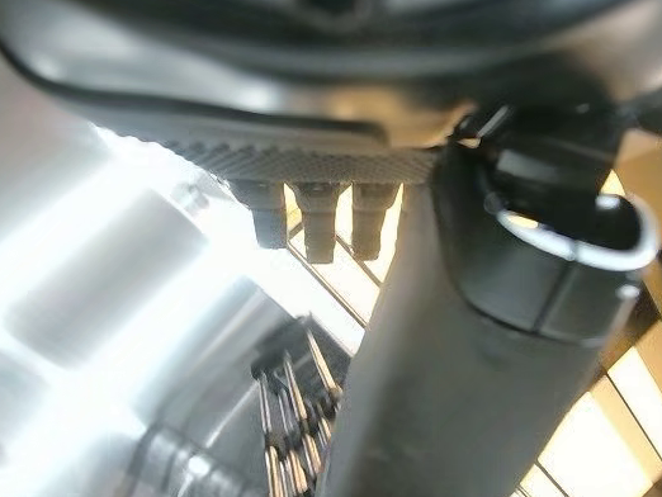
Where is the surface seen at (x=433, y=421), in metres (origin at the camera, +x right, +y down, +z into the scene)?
(0.018, 0.030, 0.063)

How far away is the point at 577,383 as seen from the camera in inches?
2.25

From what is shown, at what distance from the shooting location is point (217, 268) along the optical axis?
412mm

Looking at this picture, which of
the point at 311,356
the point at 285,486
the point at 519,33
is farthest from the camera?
the point at 311,356

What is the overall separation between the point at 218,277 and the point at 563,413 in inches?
15.18

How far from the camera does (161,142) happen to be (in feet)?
0.238

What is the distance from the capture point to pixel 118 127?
6.6cm

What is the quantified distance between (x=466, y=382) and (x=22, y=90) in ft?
1.445

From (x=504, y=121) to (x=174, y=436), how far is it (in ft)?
1.654

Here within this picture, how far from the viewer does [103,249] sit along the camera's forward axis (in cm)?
39.9

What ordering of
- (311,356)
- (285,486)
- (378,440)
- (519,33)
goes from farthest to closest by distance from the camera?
(311,356)
(285,486)
(378,440)
(519,33)

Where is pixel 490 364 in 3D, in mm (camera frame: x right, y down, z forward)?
(24, 18, 56)

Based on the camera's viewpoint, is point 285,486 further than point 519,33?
Yes

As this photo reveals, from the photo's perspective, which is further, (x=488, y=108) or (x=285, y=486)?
(x=285, y=486)

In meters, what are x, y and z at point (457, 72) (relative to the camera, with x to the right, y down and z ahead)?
(0.015, -0.021, 0.048)

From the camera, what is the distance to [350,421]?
76mm

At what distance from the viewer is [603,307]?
1.96 inches

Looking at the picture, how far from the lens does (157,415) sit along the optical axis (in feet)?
1.465

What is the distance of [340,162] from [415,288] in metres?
0.030

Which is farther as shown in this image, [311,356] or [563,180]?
[311,356]

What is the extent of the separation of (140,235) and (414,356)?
393 mm

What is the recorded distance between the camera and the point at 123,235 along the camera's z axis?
1.303ft

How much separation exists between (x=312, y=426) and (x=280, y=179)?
0.226m
